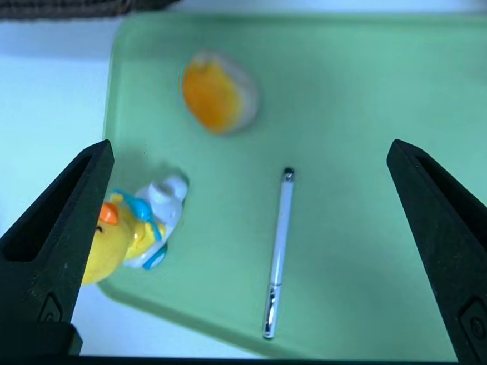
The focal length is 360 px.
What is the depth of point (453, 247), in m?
0.08
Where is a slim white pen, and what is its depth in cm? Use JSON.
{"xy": [288, 179], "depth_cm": 27.6}
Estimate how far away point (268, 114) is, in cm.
28.6
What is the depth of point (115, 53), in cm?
34.2
